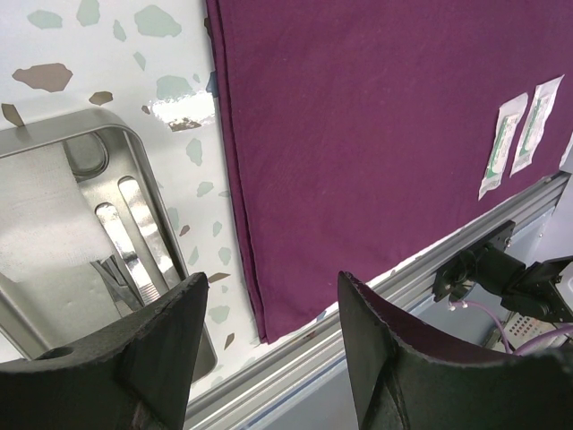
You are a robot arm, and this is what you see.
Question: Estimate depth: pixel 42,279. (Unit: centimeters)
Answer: 18.8 cm

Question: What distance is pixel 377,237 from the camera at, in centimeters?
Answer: 36.3 cm

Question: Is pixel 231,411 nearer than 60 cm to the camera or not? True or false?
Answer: True

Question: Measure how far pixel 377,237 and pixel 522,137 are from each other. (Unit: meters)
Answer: 0.272 m

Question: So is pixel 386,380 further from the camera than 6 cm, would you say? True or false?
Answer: True

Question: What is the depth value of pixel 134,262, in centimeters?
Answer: 21.0 cm

